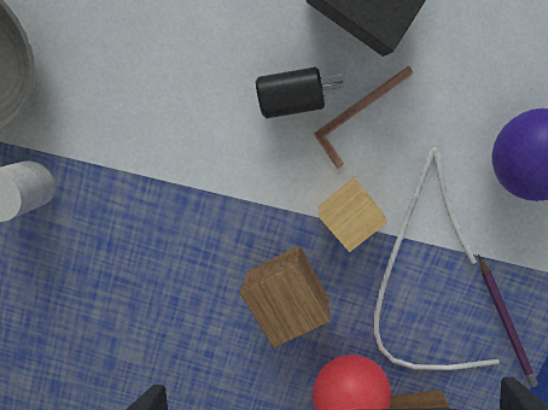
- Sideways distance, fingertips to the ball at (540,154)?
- Right: 14 cm
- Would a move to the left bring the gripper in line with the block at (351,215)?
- No
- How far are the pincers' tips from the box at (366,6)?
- 26 cm
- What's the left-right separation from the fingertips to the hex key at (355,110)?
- Right: 2 cm
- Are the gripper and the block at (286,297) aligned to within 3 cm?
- No
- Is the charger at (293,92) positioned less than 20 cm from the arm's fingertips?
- No
